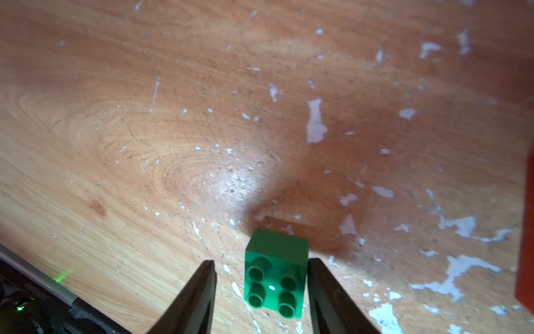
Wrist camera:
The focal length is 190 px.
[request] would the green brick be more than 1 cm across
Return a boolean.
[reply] true
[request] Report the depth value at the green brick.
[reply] 9.5 cm
